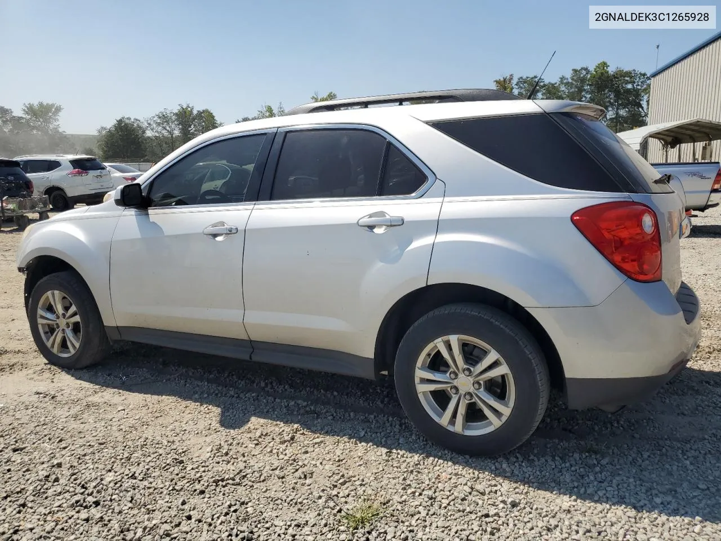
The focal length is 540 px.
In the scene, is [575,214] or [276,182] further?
[276,182]

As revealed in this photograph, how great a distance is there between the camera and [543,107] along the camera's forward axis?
274 cm

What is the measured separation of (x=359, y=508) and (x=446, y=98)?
225cm

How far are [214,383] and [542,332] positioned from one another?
7.78 ft

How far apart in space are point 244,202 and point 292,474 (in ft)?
5.44

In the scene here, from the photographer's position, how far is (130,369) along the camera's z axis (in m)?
4.24

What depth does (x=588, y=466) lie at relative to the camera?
2730mm

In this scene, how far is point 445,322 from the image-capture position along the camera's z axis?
8.96ft

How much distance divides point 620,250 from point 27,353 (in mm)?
4592

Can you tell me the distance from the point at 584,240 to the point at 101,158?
181 feet

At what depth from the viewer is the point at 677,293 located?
2729 mm

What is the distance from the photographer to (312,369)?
3219 millimetres

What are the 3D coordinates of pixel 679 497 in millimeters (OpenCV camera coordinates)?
(1428, 1017, 2443)

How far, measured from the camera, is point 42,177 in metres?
16.5

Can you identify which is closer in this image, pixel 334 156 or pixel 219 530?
pixel 219 530

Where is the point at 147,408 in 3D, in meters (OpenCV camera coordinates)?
(-1.37, 0.89, 3.51)

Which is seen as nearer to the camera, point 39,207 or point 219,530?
point 219,530

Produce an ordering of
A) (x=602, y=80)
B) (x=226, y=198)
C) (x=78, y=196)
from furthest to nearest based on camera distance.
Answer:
(x=602, y=80)
(x=78, y=196)
(x=226, y=198)

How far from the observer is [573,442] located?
9.77 ft

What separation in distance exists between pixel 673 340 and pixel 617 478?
72 cm

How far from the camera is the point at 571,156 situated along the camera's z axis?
2.61 metres

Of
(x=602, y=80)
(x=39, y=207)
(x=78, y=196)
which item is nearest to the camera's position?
(x=39, y=207)

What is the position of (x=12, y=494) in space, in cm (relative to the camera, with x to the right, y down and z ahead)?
(-166, 107, 260)
